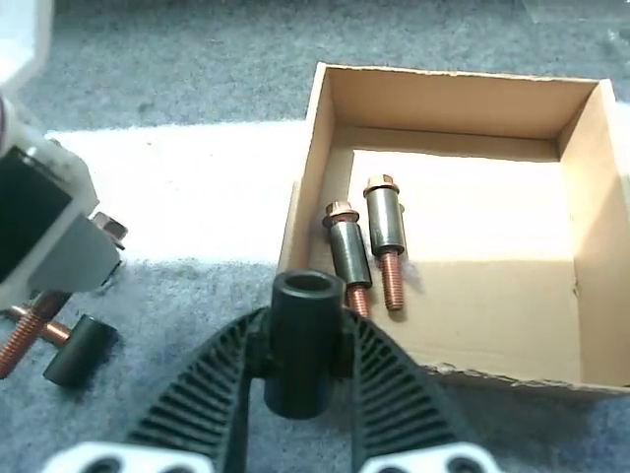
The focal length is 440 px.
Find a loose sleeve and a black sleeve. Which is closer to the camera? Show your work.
Loose sleeve: at (80, 350), depth ~ 21.7 cm
Black sleeve: at (300, 371), depth ~ 11.3 cm
Depths: 11.3 < 21.7
Answer: black sleeve
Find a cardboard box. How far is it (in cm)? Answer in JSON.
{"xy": [315, 147], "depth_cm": 23.1}
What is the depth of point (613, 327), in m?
0.195
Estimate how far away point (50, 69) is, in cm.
32.1
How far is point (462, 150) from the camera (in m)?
0.271
